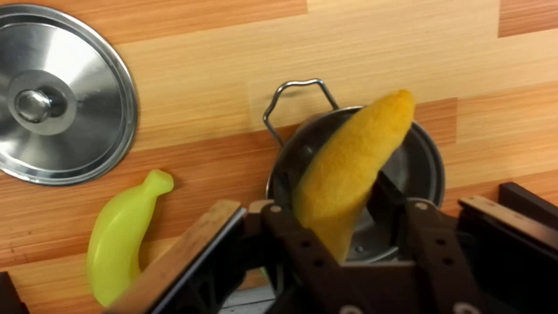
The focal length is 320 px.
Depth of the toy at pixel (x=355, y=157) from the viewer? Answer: 0.14 m
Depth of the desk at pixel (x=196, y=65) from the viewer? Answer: 0.19 m
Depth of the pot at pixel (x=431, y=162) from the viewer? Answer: 0.19 m
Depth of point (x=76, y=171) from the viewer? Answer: 0.19 m
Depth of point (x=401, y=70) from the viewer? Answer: 0.20 m
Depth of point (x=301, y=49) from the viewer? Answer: 0.19 m
